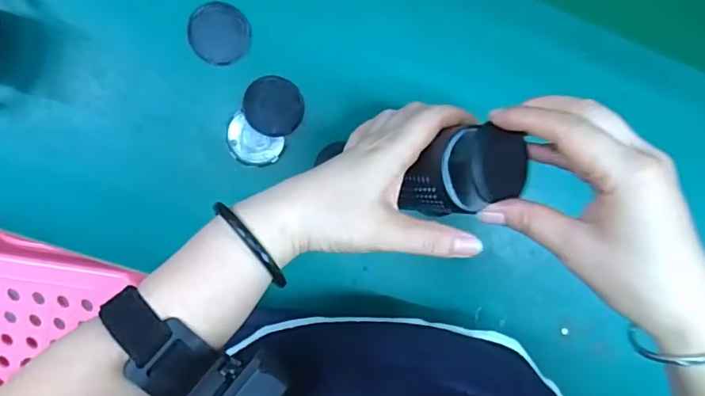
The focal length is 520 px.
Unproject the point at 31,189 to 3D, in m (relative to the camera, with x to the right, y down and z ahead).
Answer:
(-0.262, -0.007, 0.426)

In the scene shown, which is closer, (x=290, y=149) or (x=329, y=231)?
(x=329, y=231)

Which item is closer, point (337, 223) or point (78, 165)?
point (337, 223)

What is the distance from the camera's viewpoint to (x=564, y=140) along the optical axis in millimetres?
257

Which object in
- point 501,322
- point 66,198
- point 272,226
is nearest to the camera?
point 272,226

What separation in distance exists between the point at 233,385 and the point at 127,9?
328 millimetres

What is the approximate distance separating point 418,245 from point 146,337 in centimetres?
14.9

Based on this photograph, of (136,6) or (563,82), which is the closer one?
(136,6)

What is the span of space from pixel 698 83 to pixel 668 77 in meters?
0.029

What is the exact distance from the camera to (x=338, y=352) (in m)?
0.350

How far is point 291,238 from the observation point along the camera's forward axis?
0.940 ft

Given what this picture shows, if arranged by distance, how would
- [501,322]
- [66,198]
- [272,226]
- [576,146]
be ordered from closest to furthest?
[576,146] < [272,226] < [66,198] < [501,322]

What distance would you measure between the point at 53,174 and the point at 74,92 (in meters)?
0.070

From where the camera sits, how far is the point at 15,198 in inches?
16.75

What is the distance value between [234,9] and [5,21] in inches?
7.12

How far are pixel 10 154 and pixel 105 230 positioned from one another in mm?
98

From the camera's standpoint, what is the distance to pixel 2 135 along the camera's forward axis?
427 mm

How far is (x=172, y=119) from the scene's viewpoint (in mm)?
444

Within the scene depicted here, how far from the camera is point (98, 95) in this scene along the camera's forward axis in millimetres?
435

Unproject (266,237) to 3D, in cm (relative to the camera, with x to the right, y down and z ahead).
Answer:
(-4.6, 2.2, 28.2)

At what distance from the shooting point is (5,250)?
0.706 m

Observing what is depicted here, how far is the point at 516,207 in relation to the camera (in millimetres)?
285

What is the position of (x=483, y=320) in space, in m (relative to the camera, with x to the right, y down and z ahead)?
(0.123, 0.114, 0.489)
